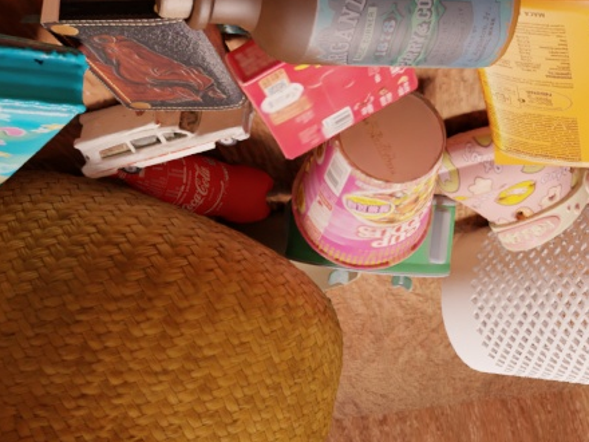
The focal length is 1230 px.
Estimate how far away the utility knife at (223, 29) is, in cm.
61.3
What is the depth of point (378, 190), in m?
0.74
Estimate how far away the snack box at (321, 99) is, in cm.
66.0
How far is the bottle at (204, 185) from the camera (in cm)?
83.6
